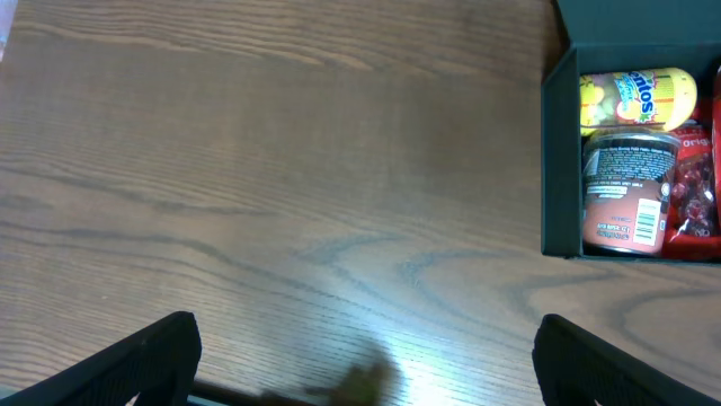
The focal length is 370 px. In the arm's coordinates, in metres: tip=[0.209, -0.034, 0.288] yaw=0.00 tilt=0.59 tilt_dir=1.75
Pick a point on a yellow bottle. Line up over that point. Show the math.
Yellow bottle: at (642, 97)
Going straight down, the gripper lands at: (394, 269)
Offset right in the picture ≈ 0.220 m
Offset up in the picture ≈ 0.154 m
Picture right, in the arm's axes = (cos(yaw), sin(yaw)) = (cos(0.00), sin(0.00)) = (1.000, 0.000)
Picture up, in the arm's axes = (-sin(yaw), cos(yaw)) = (0.000, 1.000)
Move = offset right * picture right + offset up * picture up = 0.220 * (1.000, 0.000) + 0.154 * (0.000, 1.000) = (0.220, 0.154) m
New position = tip + move = (0.209, -0.034) + (0.220, 0.154) = (0.429, 0.120) m
Distance to move = sqrt(0.220^2 + 0.154^2) = 0.269 m
Lined up already (within 0.02 m)? 0.269 >= 0.02, so no
